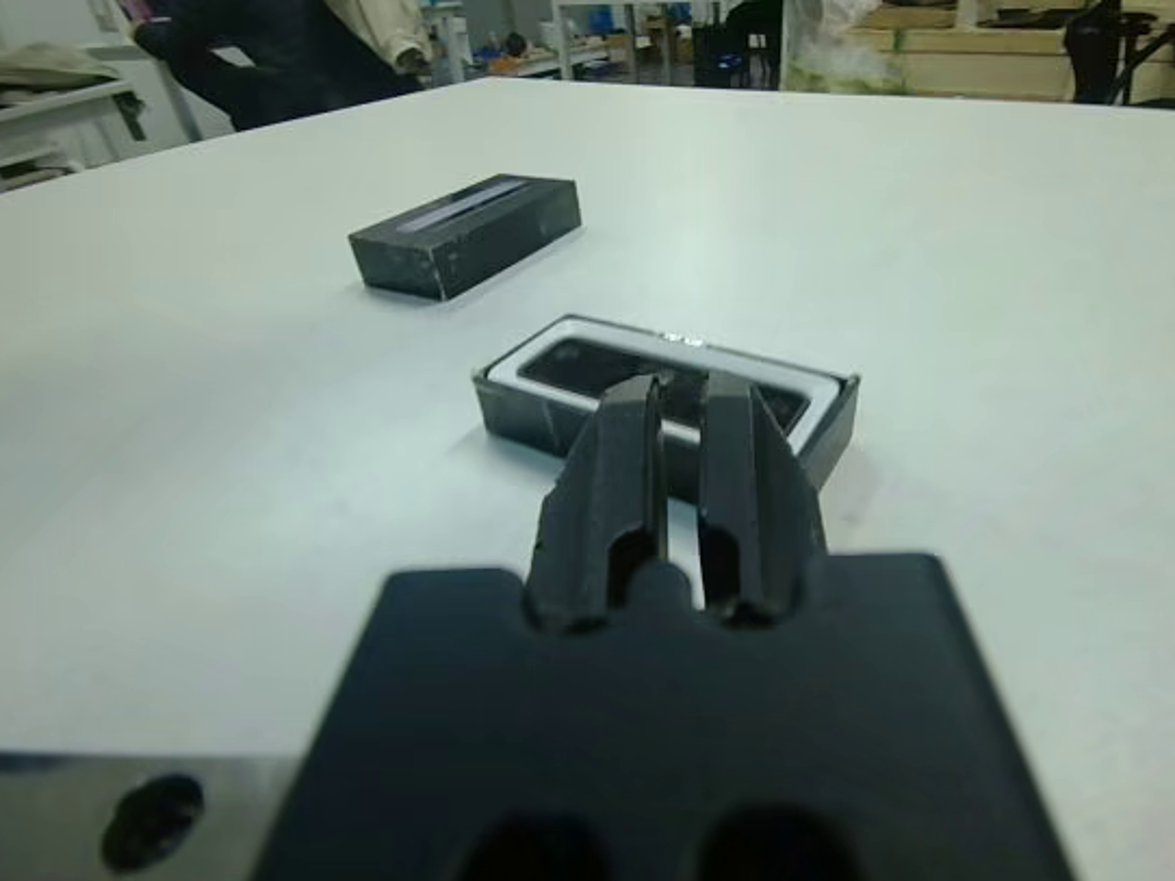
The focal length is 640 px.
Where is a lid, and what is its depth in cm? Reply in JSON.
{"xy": [467, 231], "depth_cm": 29.9}
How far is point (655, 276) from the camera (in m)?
0.307
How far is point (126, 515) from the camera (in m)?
0.183
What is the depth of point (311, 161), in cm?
54.0
